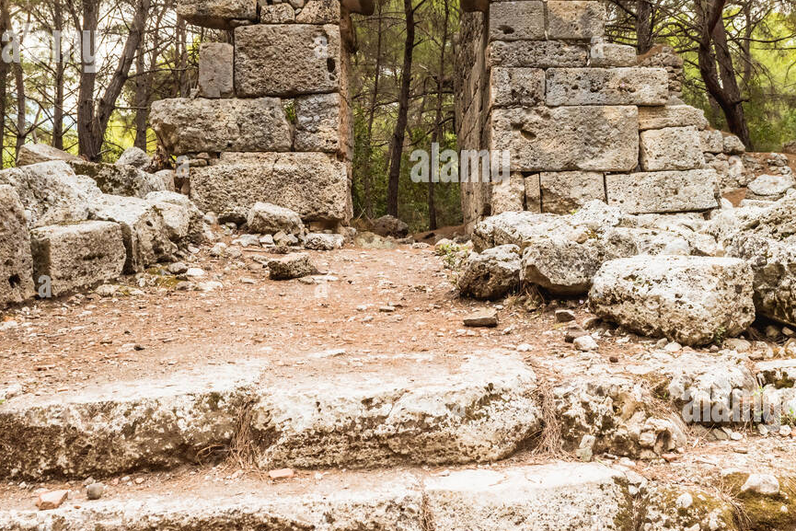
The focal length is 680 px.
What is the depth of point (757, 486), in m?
1.954
